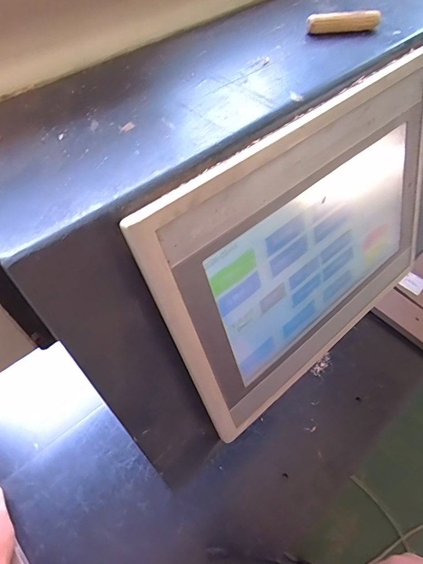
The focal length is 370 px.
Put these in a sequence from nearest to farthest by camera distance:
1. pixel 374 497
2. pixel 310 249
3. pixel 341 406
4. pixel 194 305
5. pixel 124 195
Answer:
1. pixel 124 195
2. pixel 194 305
3. pixel 310 249
4. pixel 341 406
5. pixel 374 497

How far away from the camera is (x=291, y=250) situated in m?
0.199

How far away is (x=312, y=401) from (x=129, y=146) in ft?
1.735

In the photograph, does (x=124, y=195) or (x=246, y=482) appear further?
(x=246, y=482)

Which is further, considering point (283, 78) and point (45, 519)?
point (45, 519)

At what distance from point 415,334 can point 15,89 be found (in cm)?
67.4

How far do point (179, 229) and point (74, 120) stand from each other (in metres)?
0.067

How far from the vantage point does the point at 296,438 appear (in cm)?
54.4

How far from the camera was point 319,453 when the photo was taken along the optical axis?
1.752ft

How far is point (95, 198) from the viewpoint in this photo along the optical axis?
13.3 cm

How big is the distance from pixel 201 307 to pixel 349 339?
53.4cm

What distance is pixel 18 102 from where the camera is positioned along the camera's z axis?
0.162 metres

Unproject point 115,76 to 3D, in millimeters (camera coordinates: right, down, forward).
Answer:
(-45, -95, 176)

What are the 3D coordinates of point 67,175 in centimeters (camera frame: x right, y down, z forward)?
(-5.4, -3.9, 13.9)

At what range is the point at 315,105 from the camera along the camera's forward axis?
17.6 cm

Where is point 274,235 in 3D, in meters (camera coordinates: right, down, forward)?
(0.031, -0.023, 0.185)

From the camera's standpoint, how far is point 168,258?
145 millimetres

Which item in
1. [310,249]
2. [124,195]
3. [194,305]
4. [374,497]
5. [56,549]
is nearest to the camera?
[124,195]

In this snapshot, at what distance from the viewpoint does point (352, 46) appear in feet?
0.650

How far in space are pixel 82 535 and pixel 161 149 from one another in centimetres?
52.3

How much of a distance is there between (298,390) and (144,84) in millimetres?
517

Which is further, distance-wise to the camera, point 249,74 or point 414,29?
point 414,29

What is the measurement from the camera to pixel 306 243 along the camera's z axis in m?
0.204
